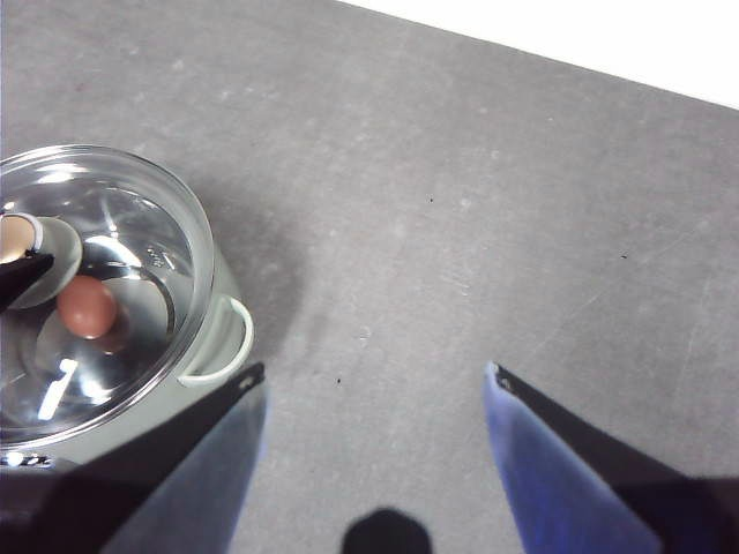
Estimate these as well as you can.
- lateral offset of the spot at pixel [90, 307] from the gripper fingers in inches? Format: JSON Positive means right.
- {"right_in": -9.2}
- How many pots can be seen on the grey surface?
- There is one pot.
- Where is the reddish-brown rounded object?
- It is in the shiny metal pot.
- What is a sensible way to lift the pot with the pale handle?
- By its side handles
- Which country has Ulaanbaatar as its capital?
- Mongolia
